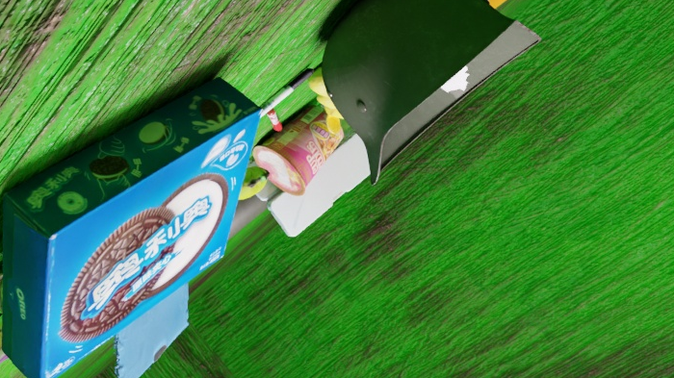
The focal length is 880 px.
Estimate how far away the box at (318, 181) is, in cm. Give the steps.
Endpoints: (267, 208), (358, 136)
True size: about 17.7 cm
Apparent size = sqrt((358 - 267)^2 + (208 - 136)^2) = 116 px
Depth = focal length * true size / apparent size = 880 * 17.7 / 116 = 134.3 cm
